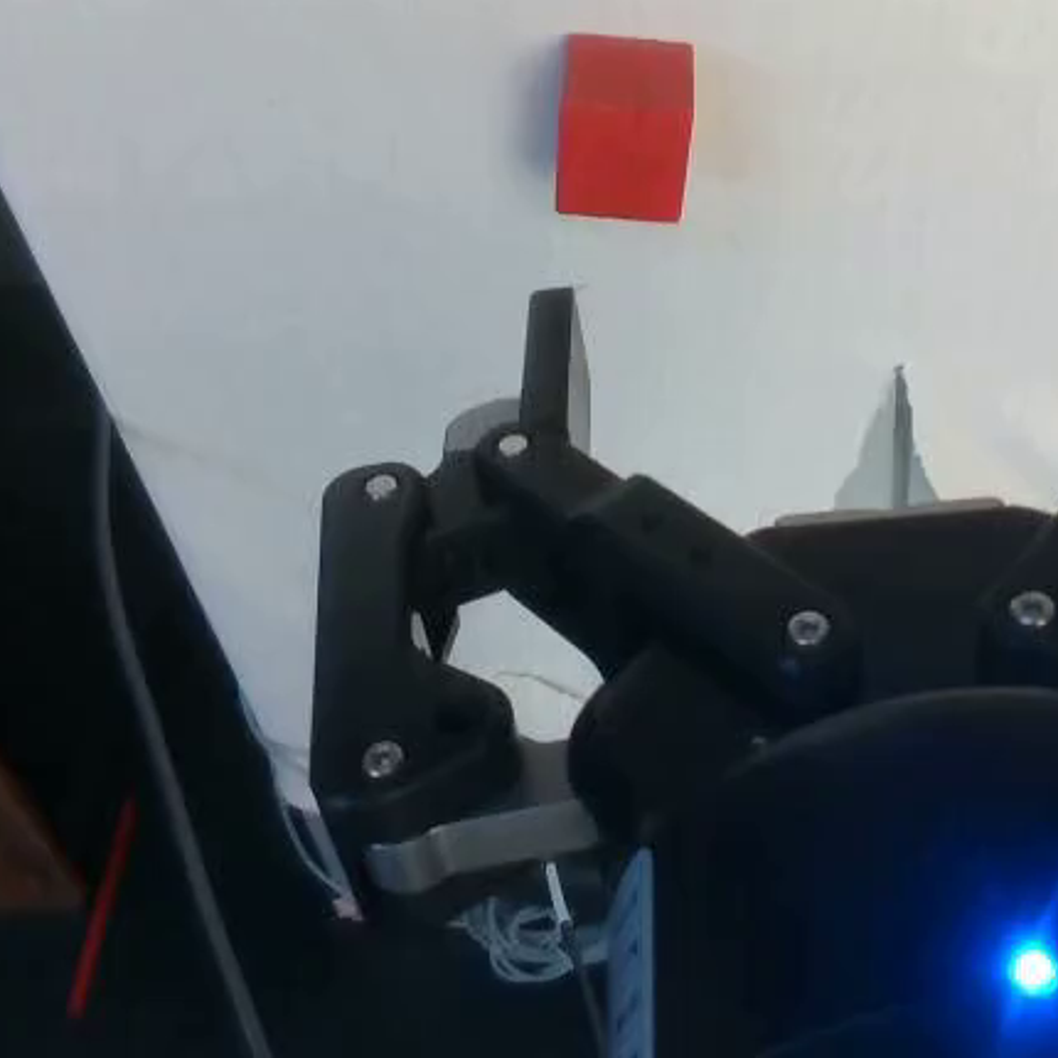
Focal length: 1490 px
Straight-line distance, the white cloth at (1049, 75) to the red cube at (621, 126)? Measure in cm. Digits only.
17.2
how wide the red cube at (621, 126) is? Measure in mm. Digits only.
49
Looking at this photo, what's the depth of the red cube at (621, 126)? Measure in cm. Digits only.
54.4
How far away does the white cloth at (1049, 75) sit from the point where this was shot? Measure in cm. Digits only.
58.4
